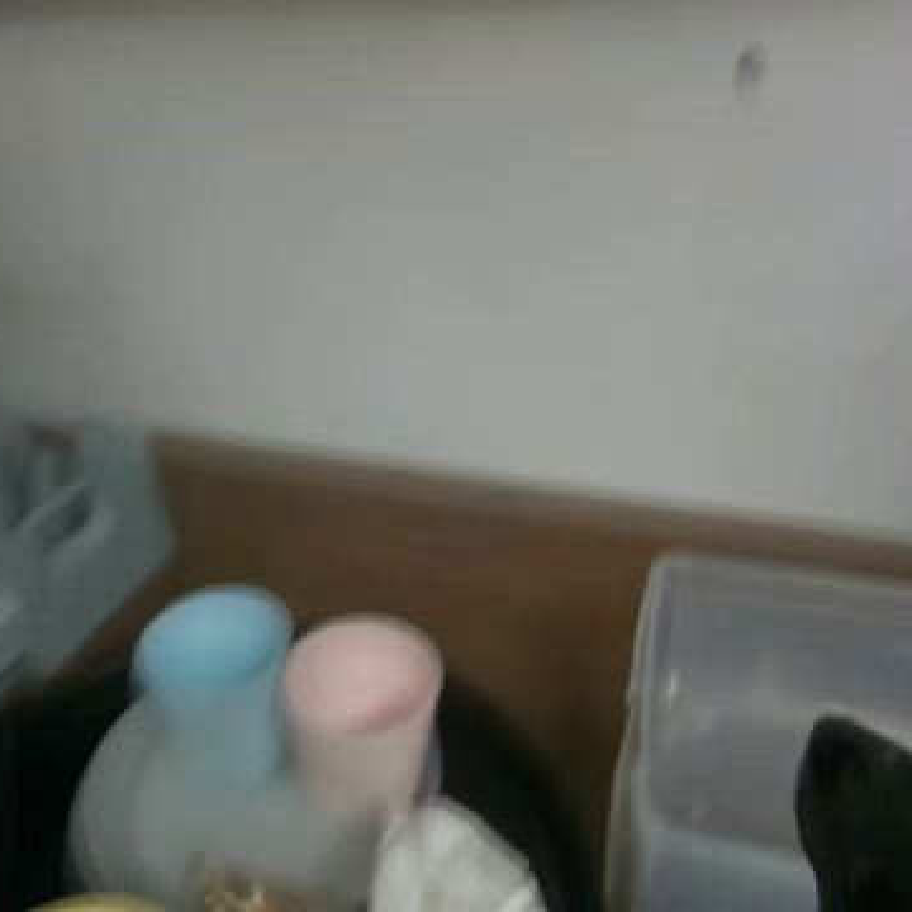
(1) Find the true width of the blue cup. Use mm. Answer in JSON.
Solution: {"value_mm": 74}
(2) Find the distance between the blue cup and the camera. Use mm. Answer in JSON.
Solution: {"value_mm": 458}
